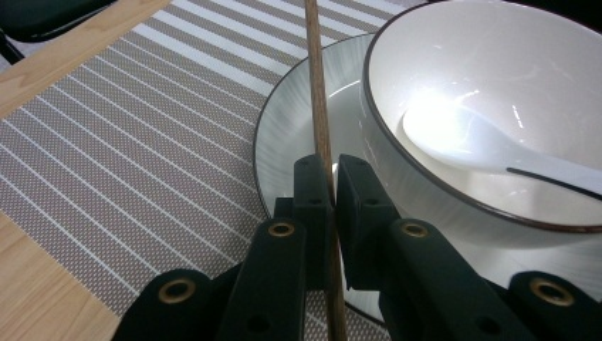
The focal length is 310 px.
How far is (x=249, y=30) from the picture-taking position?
0.253 m

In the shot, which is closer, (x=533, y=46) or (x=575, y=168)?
(x=575, y=168)

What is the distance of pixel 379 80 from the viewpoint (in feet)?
0.448

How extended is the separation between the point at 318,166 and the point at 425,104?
90mm

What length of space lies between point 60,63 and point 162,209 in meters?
0.166

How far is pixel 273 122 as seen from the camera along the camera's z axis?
0.170m

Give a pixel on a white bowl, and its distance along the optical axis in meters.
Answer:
[497,78], 0.151 meters

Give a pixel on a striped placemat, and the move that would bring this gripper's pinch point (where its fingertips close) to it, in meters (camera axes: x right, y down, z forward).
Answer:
[128,134], offset (-0.123, -0.031, 0.087)

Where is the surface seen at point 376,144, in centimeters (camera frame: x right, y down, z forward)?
(2.7, -1.0, 11.1)

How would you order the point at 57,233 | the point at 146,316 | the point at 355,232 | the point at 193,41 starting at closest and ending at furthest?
the point at 146,316, the point at 355,232, the point at 57,233, the point at 193,41

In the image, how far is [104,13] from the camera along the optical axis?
0.270 m

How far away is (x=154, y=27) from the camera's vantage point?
0.847 ft

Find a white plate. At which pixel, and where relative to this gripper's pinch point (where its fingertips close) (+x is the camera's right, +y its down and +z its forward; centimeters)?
(284, 142), offset (-1.9, -2.3, 6.0)

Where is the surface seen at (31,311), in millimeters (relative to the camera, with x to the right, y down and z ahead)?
(-130, 68, 147)

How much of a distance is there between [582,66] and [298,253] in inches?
6.11

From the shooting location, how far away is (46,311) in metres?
0.147

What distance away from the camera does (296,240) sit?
69 millimetres

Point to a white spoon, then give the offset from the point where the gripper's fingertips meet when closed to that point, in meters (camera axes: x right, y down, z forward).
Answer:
(460,139), offset (0.068, -0.022, 0.036)

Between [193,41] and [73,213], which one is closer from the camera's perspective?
[73,213]

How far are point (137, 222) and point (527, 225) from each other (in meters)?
0.176

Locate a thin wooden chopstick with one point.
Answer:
[317, 78]

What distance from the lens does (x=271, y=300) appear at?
0.053m
